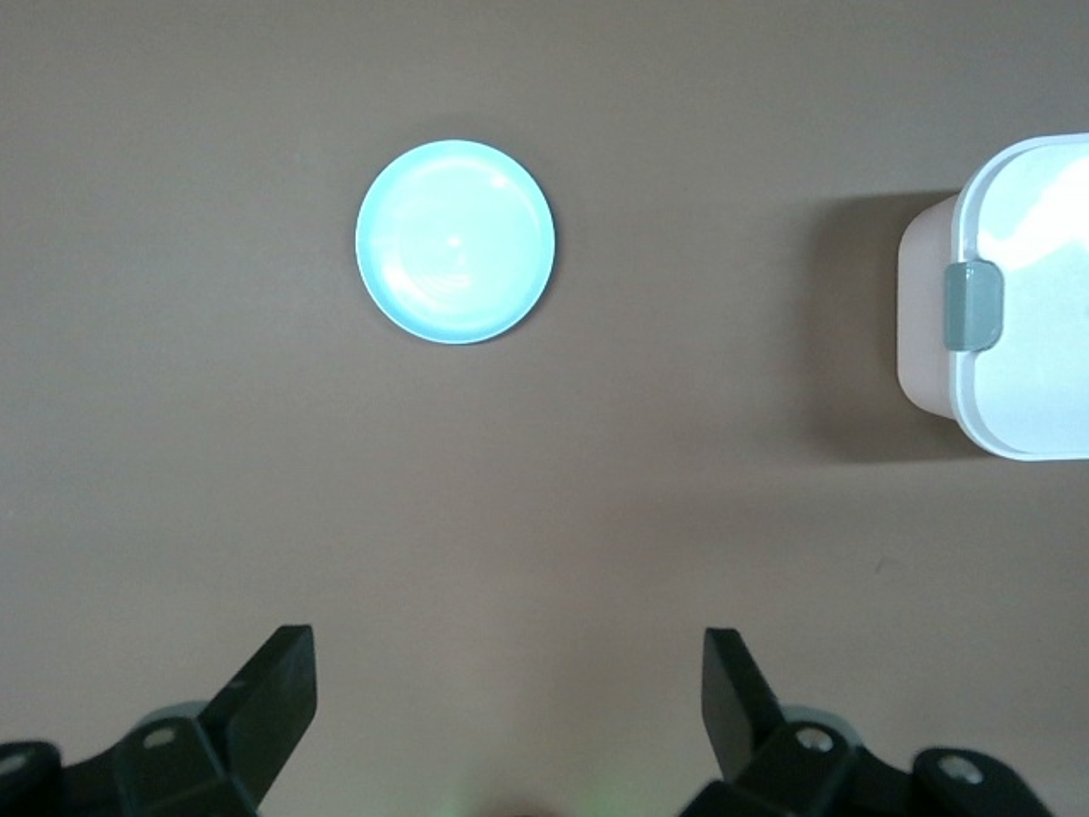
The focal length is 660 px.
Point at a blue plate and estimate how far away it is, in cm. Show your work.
Pixel: (456, 240)
Edges: (410, 152), (500, 332)
Apparent size = sqrt((500 - 410)^2 + (332 - 152)^2) = 201 px
True size ≈ 18.4 cm
Depth = focal length * true size / apparent size = 660 * 18.4 / 201 = 60.4 cm
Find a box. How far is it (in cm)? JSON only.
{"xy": [1006, 308], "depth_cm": 48.0}
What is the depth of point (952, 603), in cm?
67.1
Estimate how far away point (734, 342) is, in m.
0.64
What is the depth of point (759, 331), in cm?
63.8
